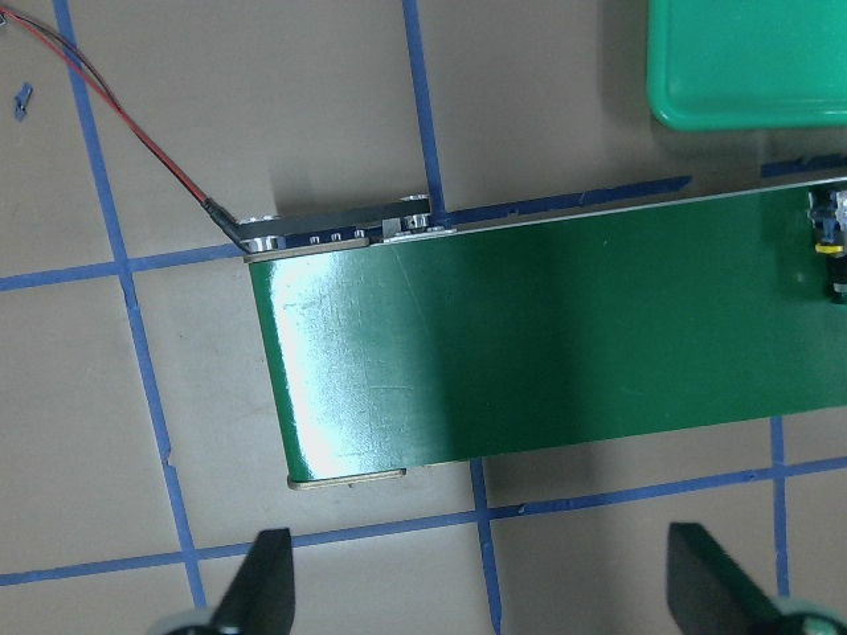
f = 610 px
To center the green tray located at (731,62) on the gripper's axis, what sideways and vertical motion is required?
Answer:
Shift 0.201 m to the right and 0.208 m up.
How far ahead of your fingertips is the green tray located at (731,62), counting only the way the gripper faces?
Answer:
Around 0.301 m to go.
